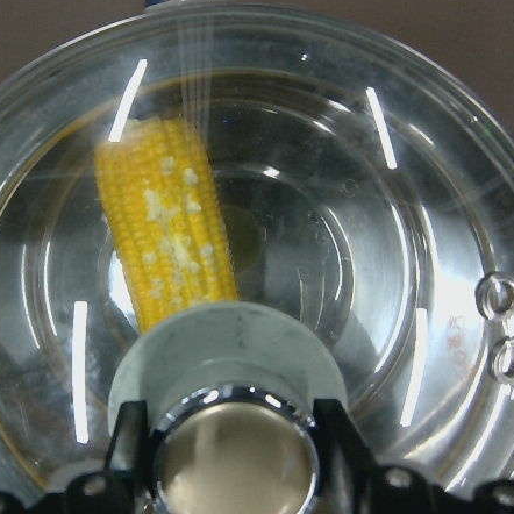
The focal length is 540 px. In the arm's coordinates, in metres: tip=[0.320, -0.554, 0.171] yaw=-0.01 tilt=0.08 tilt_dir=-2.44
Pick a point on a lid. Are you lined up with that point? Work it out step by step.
Lid: pixel (397, 248)
Going straight down, the gripper lands at: (230, 433)
Offset right in the picture ≈ 0.081 m
Offset up in the picture ≈ 0.037 m
Picture right, in the arm's axes = (cos(yaw), sin(yaw)) = (cos(-0.01), sin(-0.01)) = (1.000, -0.010)
Picture up, in the arm's axes = (-sin(yaw), cos(yaw)) = (0.010, 1.000)
Move = offset right × picture right + offset up × picture up = 0.081 × (1.000, -0.010) + 0.037 × (0.010, 1.000) = (0.081, 0.036) m
New position = tip + move = (0.320, -0.554) + (0.081, 0.036) = (0.401, -0.518) m
Length of the move = √(0.081² + 0.036²) = 0.089 m
Lined up (within 0.02 m)? 0.089 ≥ 0.02, so no
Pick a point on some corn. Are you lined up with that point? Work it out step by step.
Corn: pixel (165, 223)
Going straight down, the gripper lands at: (230, 433)
Offset right in the picture ≈ -0.026 m
Offset up in the picture ≈ 0.054 m
Picture right, in the arm's axes = (cos(yaw), sin(yaw)) = (cos(-0.01), sin(-0.01)) = (1.000, -0.010)
Picture up, in the arm's axes = (-sin(yaw), cos(yaw)) = (0.010, 1.000)
Move = offset right × picture right + offset up × picture up = -0.026 × (1.000, -0.010) + 0.054 × (0.010, 1.000) = (-0.025, 0.054) m
New position = tip + move = (0.320, -0.554) + (-0.025, 0.054) = (0.295, -0.500) m
Length of the move = √((-0.025)² + 0.054²) = 0.060 m
Lined up (within 0.02 m)? 0.060 ≥ 0.02, so no
